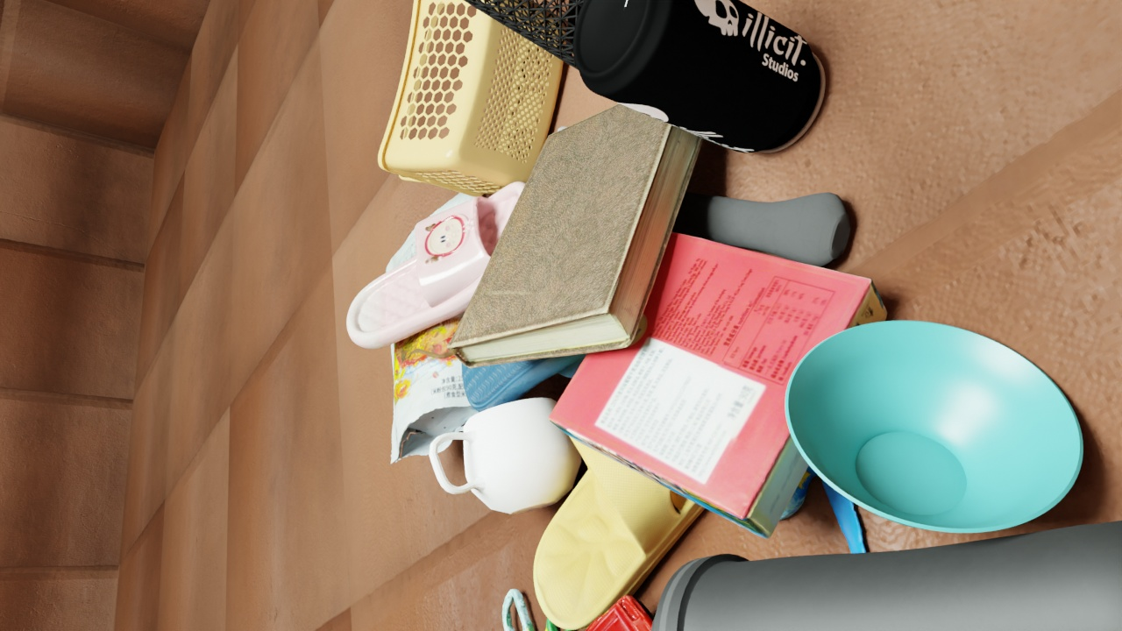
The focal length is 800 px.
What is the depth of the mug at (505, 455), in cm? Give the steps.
Opposite edges: (428, 455), (580, 456)
Physical size across the line of sight ≈ 11.5 cm
Size in pixels = sqrt((580 - 428)^2 + (456 - 455)^2) = 152 px
Depth = focal length * physical size / size in pixels = 800 * 11.5 / 152 = 60.5 cm
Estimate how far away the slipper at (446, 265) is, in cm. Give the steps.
Opposite edges: (516, 182), (375, 348)
Physical size across the line of sight ≈ 19.6 cm
Size in pixels = sqrt((516 - 375)^2 + (348 - 182)^2) = 218 px
Depth = focal length * physical size / size in pixels = 800 * 19.6 / 218 = 71.9 cm
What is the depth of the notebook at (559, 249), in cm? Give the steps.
Opposite edges: (620, 104), (498, 363)
Physical size across the line of sight ≈ 19.8 cm
Size in pixels = sqrt((620 - 498)^2 + (363 - 104)^2) = 286 px
Depth = focal length * physical size / size in pixels = 800 * 19.8 / 286 = 55.4 cm
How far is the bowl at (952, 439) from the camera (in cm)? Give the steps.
Opposite edges: (787, 426), (1080, 426)
Physical size across the line of sight ≈ 13.6 cm
Size in pixels = 1080 - 787 = 293 px
Depth = focal length * physical size / size in pixels = 800 * 13.6 / 293 = 37.1 cm
